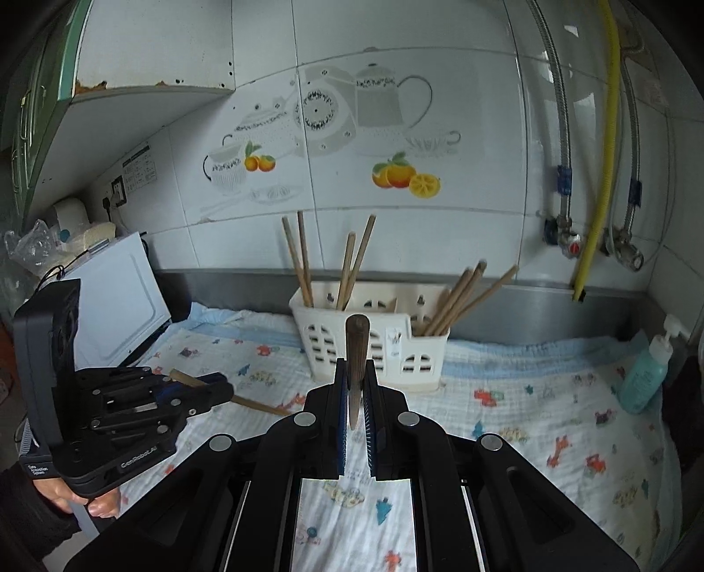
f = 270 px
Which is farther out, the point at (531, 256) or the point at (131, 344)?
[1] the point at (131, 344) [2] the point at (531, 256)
[1] the point at (131, 344)
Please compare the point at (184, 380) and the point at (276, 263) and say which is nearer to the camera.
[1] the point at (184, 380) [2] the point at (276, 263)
[1] the point at (184, 380)
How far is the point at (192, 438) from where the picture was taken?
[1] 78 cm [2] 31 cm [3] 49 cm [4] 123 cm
[2] 31 cm
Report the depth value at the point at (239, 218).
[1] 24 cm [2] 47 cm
[2] 47 cm
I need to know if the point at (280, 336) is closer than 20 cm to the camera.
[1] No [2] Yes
[1] No
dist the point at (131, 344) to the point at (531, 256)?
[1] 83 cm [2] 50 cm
[1] 83 cm
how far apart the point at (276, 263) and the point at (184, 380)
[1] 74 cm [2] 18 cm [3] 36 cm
[3] 36 cm
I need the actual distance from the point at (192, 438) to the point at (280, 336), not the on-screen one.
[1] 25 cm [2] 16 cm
[1] 25 cm
